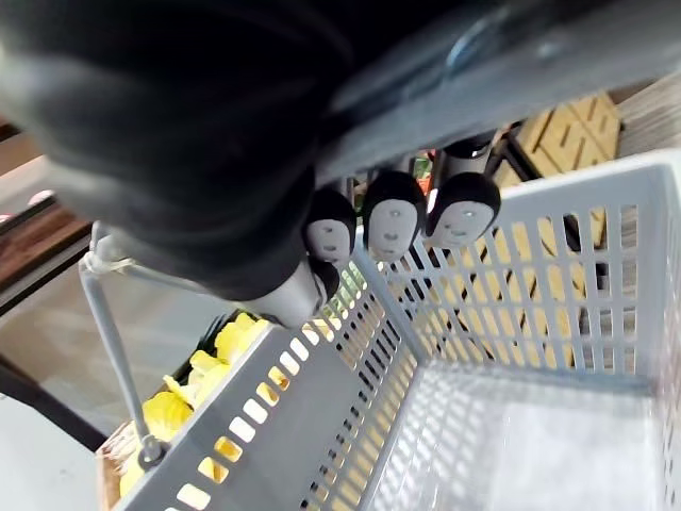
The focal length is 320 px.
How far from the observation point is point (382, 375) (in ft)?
1.09

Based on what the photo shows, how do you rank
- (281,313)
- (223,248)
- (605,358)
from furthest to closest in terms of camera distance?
1. (605,358)
2. (281,313)
3. (223,248)

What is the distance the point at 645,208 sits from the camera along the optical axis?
0.17 meters

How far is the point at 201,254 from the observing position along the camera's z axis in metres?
0.07

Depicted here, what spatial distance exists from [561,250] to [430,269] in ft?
0.33

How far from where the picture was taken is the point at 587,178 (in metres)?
0.18

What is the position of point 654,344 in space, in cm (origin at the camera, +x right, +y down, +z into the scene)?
(22.1, 5.3, 21.7)

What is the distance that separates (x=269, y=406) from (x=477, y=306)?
0.20 m

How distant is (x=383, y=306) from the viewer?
341 millimetres

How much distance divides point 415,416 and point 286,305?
11.65 inches

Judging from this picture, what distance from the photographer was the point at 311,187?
72 mm

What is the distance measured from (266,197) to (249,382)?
195mm

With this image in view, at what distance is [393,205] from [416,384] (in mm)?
314

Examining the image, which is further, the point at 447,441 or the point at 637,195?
the point at 447,441

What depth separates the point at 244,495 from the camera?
215 millimetres

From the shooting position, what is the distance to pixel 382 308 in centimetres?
34.2

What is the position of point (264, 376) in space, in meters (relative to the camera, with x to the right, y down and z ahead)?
(-0.050, 0.079, 0.234)

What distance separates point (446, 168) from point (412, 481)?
29.8 cm

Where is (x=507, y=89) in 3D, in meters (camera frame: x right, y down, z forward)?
(0.027, -0.028, 0.050)

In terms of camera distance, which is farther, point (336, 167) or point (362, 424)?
point (362, 424)

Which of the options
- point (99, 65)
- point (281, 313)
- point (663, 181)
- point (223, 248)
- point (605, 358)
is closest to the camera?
point (99, 65)

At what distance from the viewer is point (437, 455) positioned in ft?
0.97

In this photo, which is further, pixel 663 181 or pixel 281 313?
pixel 663 181
